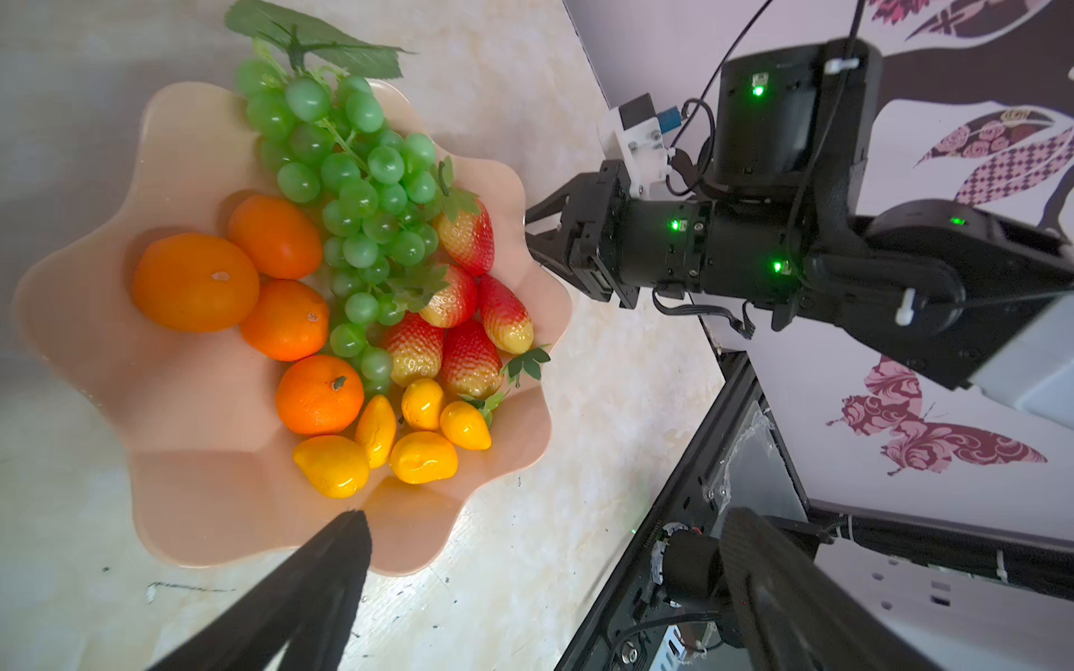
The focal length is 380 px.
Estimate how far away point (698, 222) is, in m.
0.231
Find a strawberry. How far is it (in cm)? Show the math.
Location: (465, 354)
Opposite edges: (443, 354), (502, 365)
Size in pixels = √((502 − 443)² + (365 − 354)²) = 60 px
Real size ≈ 4.1 cm
Distance from the camera = focal length × real size / size in pixels = 380 × 4.1 / 60 = 26.0 cm
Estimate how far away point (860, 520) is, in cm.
56.9
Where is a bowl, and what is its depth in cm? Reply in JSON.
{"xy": [174, 407], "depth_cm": 17.8}
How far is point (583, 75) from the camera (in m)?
0.453
